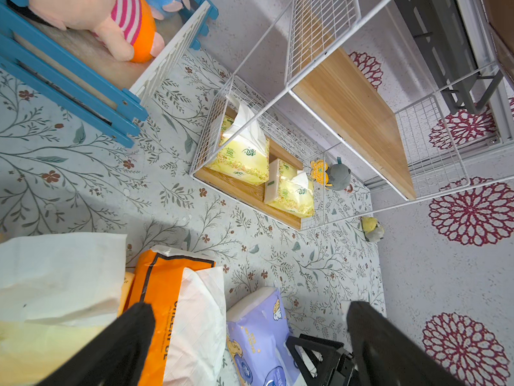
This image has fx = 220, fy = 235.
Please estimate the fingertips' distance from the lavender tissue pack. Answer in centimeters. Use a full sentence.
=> The Euclidean distance from the gripper fingertips to the lavender tissue pack is 25.9 centimeters.
